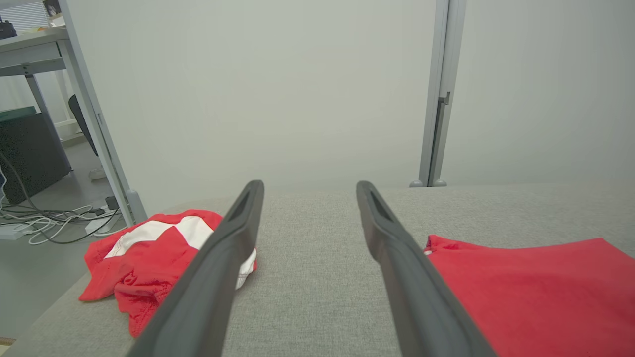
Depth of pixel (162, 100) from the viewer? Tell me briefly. 685 mm.
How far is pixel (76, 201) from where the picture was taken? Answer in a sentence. The camera is 1282 mm from pixel (76, 201).
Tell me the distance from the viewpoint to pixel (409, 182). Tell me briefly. About 749 mm from the camera.
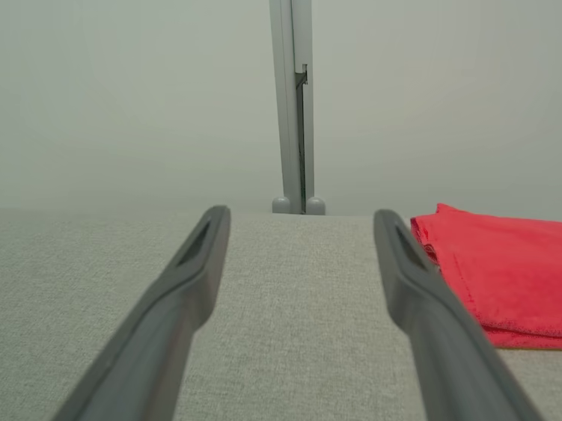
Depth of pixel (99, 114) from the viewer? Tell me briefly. 727 mm.
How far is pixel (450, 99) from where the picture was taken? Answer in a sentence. The camera is 579 mm from pixel (450, 99).
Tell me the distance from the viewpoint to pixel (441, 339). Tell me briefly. About 67 mm from the camera.
